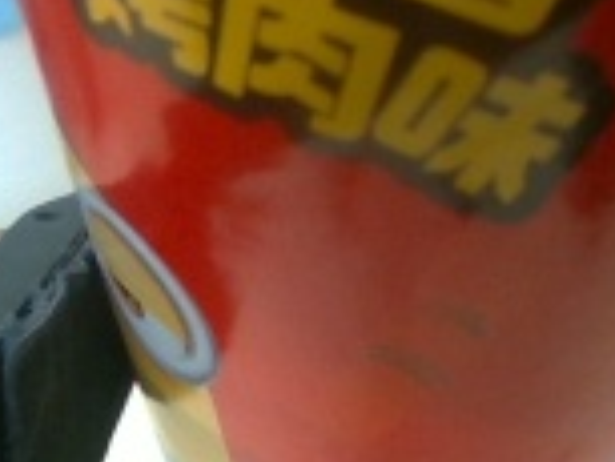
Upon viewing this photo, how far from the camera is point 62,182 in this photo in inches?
10.25

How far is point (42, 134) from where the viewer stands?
24.6cm

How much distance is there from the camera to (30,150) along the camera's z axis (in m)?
0.246

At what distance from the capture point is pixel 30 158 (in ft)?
0.815

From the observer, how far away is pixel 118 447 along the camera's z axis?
215 millimetres
